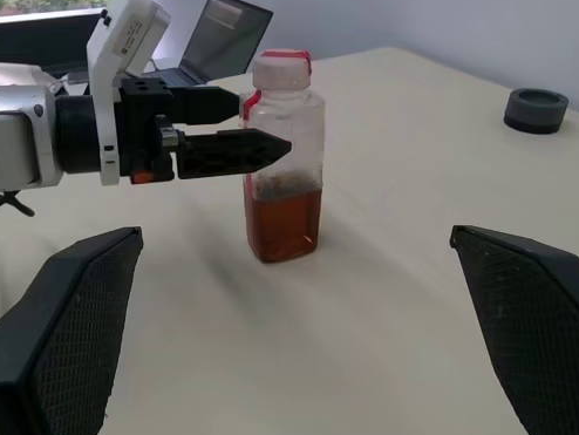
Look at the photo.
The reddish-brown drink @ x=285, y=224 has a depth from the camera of 33.2 cm.
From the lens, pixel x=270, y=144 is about 28.0 cm away.
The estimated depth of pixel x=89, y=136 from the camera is 25.2 cm.
